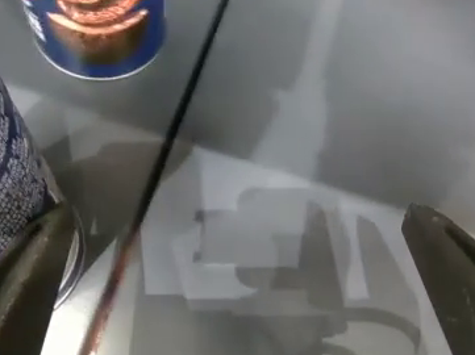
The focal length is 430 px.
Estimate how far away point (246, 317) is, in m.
0.198
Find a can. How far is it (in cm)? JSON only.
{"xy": [98, 28], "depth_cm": 19.3}
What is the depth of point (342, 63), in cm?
23.8
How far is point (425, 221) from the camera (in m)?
0.108
